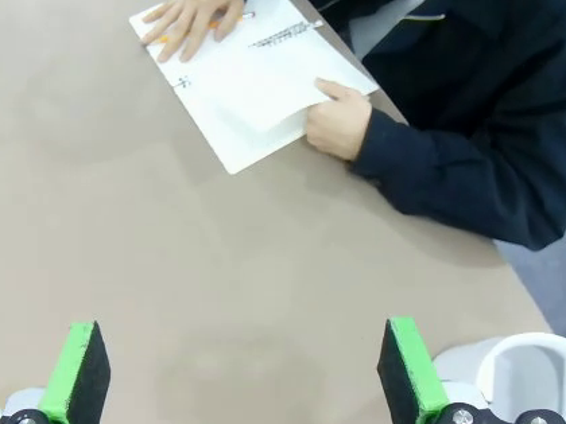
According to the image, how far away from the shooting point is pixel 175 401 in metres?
0.474

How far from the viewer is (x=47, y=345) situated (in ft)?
1.570

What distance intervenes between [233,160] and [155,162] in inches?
3.61

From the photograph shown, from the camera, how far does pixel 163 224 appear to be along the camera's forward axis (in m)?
0.534

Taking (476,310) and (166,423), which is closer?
(166,423)

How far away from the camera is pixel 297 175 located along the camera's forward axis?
0.566m

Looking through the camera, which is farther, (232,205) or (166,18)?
(166,18)

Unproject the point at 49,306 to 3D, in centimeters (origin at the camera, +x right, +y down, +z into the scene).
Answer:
(-25.8, 10.4, 49.3)

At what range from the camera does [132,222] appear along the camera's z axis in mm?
532

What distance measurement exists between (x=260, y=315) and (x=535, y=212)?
33.3cm

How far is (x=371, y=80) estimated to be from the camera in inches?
24.80

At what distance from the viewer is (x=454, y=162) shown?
1.698ft

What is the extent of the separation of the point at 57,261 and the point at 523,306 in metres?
0.547

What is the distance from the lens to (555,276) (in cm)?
148.6

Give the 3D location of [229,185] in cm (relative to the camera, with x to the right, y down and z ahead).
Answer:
(-6.0, -3.1, 55.6)

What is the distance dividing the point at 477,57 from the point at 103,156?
1.495 feet

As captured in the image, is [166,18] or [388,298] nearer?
[388,298]

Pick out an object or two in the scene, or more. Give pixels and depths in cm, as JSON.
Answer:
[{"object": "paper", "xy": [264, 84], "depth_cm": 60.3}, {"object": "bin", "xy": [535, 378], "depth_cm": 43.9}]
